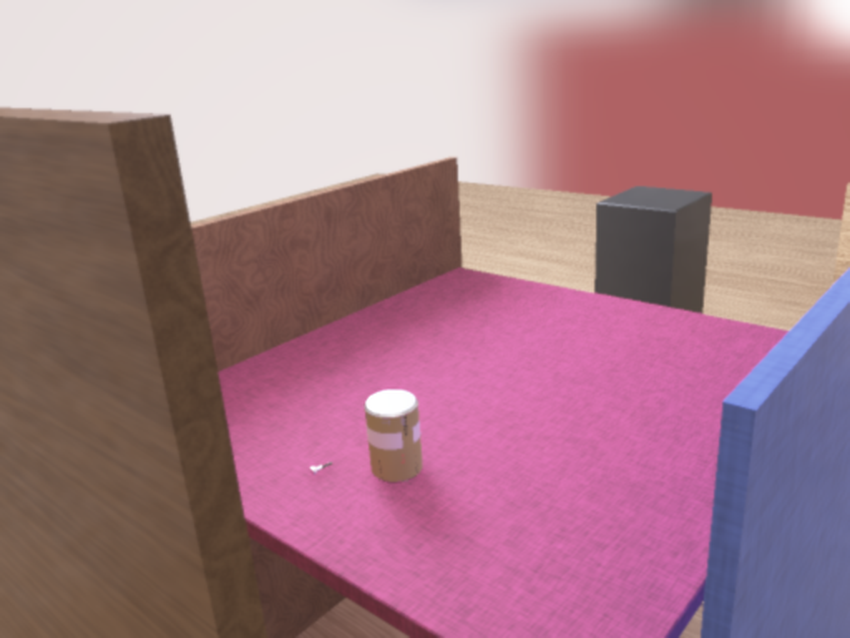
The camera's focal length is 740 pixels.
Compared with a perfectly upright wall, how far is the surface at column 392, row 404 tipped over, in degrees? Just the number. 89
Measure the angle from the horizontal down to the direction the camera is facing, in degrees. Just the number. 22
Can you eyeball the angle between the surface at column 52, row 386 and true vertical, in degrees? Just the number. 0
